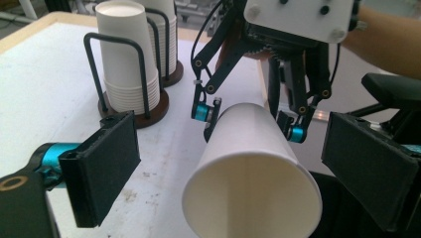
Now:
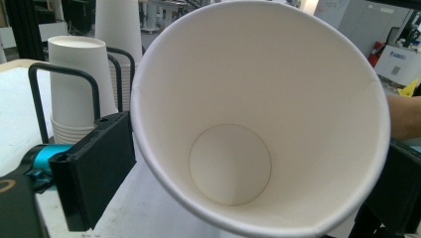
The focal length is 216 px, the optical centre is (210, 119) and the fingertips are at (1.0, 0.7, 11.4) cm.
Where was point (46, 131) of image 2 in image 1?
[101, 90]
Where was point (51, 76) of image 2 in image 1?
[101, 43]
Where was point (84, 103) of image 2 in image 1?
[132, 66]
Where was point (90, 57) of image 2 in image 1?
[133, 24]
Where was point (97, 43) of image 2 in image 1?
[137, 7]
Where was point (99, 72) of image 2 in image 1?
[142, 38]
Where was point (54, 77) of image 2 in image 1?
[104, 44]
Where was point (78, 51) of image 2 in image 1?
[123, 19]
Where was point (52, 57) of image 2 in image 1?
[100, 26]
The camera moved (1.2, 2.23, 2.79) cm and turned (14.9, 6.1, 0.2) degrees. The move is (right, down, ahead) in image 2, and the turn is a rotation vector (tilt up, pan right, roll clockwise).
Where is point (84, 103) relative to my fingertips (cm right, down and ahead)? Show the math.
In image 1: (132, 66)
Lens distortion: small
Without the rotation = (132, 66) rotated by (-14.9, -6.1, -0.2) degrees = (107, 123)
Shift in x = 107 - 84 = 23 px
Pixels from centre = 107 - 210 = -103 px
Depth = (focal length * move right - pixels from centre * move ahead) / shift = (216 * 1.2 - (-103) * 2.79) / 23 = (259.2 - (-287.37)) / 23 = 546.57 / 23 = 23.8 cm
Right of the camera = (x - centre x) * depth / focal length = (84 - 210) * 23.8 / 216 = -13.9 cm
Down from the camera = (y - centre y) * depth / focal length = (103 - 119) * 23.8 / 216 = -1.8 cm
From the fingertips = (right, down, depth) - fingertips = (-13.9, -1.8, 23.8) - (1.0, 0.7, 11.4) = (-14.9, -2.5, 12.4) cm
If I closed now, would that point be between the fingertips? no
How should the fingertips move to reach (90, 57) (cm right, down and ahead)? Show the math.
In image 1: (133, 24)
Lens distortion: small
Without the rotation = (133, 24) rotated by (-14.9, -6.1, -0.2) degrees = (113, 83)
Shift in y = 83 - 57 = 26 px
Pixels from centre = 83 - 119 = -36 px
Depth = (focal length * move down - pixels from centre * move ahead) / shift = (216 * 2.23 - (-36) * 2.79) / 26 = (481.68 - (-100.44)) / 26 = 582.12 / 26 = 22.4 cm
Right of the camera = (x - centre x) * depth / focal length = (90 - 210) * 22.4 / 216 = -12.4 cm
Down from the camera = (y - centre y) * depth / focal length = (57 - 119) * 22.4 / 216 = -6.4 cm
From the fingertips = (right, down, depth) - fingertips = (-12.4, -6.4, 22.4) - (1.0, 0.7, 11.4) = (-13.4, -7.1, 11.0) cm
If I closed now, would that point be between the fingertips? no
